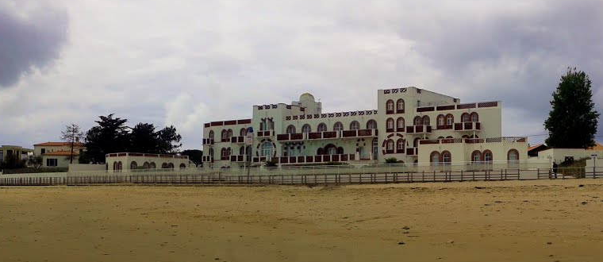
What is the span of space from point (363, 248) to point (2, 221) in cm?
1039

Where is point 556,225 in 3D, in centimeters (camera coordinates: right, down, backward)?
(590, 217, -1455)

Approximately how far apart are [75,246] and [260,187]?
26653 mm

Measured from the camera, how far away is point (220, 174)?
5185cm

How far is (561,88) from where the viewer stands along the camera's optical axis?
56.9 m

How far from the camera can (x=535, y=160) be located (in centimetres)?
4616

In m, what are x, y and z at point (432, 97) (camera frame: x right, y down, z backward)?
(14.37, -3.70, -68.17)

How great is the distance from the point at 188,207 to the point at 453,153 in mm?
35321

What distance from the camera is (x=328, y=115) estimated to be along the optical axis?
71.5 metres

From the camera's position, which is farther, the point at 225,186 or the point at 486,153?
the point at 486,153

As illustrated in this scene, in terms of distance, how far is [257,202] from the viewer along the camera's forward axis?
2539 cm

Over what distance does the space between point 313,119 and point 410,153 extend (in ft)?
45.8

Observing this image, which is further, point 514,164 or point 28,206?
point 514,164

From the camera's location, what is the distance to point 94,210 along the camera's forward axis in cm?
2095

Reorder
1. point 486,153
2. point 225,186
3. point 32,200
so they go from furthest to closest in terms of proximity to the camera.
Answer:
point 486,153
point 225,186
point 32,200

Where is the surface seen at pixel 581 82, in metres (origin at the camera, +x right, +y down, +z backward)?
(25.16, -4.40, -56.42)

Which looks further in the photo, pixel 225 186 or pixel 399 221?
pixel 225 186

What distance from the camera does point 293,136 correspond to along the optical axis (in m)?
71.5

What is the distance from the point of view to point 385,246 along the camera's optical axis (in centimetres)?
1218

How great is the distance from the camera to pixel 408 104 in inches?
2572

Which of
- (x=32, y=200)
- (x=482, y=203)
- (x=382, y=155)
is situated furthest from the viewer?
(x=382, y=155)

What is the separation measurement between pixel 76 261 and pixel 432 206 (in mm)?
12360

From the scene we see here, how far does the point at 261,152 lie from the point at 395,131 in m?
17.2
